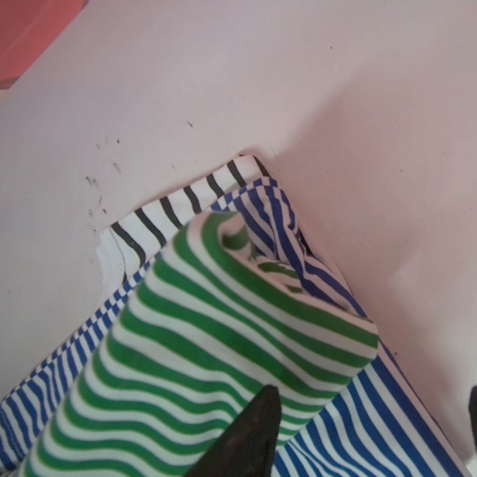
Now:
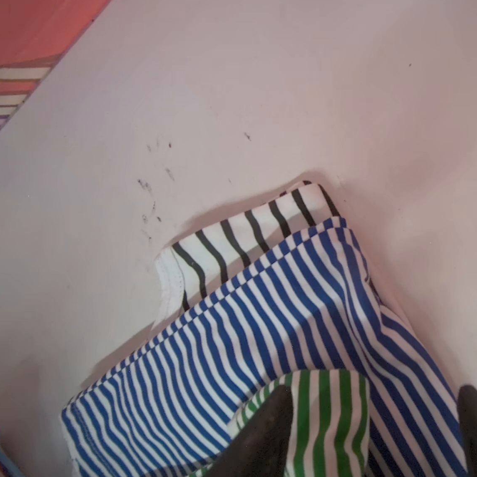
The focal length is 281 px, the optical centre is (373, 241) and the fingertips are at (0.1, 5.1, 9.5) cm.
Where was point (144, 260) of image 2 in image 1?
[88, 252]
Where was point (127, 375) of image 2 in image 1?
[58, 365]
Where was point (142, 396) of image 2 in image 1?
[73, 383]
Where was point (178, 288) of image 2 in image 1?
[119, 271]
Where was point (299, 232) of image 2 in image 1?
[231, 193]
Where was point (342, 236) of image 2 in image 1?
[271, 192]
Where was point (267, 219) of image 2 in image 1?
[205, 193]
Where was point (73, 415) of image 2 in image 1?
out of view
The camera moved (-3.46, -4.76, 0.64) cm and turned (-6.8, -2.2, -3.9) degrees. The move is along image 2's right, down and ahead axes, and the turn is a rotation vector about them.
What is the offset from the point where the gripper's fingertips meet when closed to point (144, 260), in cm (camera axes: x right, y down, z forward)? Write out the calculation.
In image 1: (88, 252)
Lens distortion: small
Without the rotation = (88, 252) rotated by (6.8, 2.2, 3.9) degrees = (108, 200)
Parallax in y = 200 - 260 = -60 px
Pixels from centre = 200 - 241 = -41 px
Depth = (focal length * move down - pixels from centre * move ahead) / parallax = (281 * (-4.76) - (-41) * 0.64) / (-60) = (-1337.56 - (-26.24)) / (-60) = -1311.32 / (-60) = 21.9 cm
Right of the camera ~ -17.8 cm
Down from the camera ~ 1.3 cm
Offset = (right, down, depth) - fingertips = (-17.8, 1.3, 21.9) - (0.1, 5.1, 9.5) = (-17.9, -3.8, 12.4) cm
Between the fingers? no
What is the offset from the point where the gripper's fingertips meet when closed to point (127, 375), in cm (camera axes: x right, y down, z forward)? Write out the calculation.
In image 1: (58, 365)
Lens distortion: small
Without the rotation = (58, 365) rotated by (6.8, 2.2, 3.9) degrees = (87, 304)
Parallax in y = 304 - 375 = -71 px
Pixels from centre = 304 - 241 = 63 px
Depth = (focal length * move down - pixels from centre * move ahead) / parallax = (281 * (-4.76) - 63 * 0.64) / (-71) = (-1337.56 - 40.32) / (-71) = -1377.88 / (-71) = 19.4 cm
Right of the camera ~ -17.0 cm
Down from the camera ~ 8.6 cm
Offset = (right, down, depth) - fingertips = (-17.0, 8.6, 19.4) - (0.1, 5.1, 9.5) = (-17.1, 3.5, 9.9) cm
Between the fingers? no
